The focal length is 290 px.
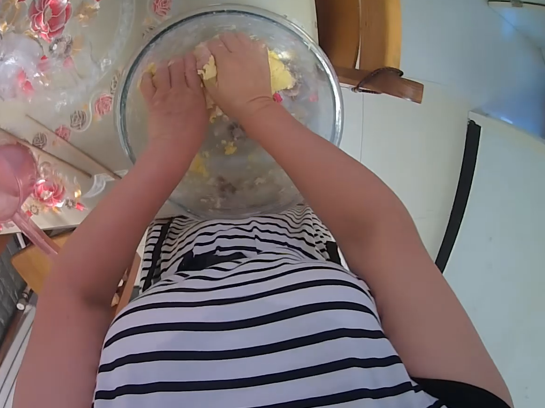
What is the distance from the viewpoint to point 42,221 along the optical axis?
465mm

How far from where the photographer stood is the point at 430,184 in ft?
5.218

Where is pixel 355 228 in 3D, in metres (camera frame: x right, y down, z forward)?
(0.087, 0.024, 0.289)

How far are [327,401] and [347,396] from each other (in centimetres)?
1.2

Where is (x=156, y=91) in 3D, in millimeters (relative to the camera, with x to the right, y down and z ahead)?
(-144, -152, 335)

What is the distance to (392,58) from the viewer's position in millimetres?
325

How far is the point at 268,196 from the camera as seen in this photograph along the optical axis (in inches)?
18.62

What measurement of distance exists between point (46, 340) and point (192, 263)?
186 millimetres

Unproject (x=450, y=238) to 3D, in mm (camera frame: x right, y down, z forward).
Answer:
(1280, 200, 1737)

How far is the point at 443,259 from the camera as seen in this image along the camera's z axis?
1.830 meters

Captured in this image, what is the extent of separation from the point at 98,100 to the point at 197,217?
27.1 centimetres

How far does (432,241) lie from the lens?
5.914 feet

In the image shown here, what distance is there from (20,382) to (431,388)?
316 mm

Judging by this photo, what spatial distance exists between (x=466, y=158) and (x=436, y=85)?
1.629 feet

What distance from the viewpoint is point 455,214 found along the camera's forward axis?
1.670 metres

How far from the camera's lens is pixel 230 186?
1.731ft

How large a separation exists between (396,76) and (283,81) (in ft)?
0.577

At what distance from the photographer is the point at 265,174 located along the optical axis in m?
0.488
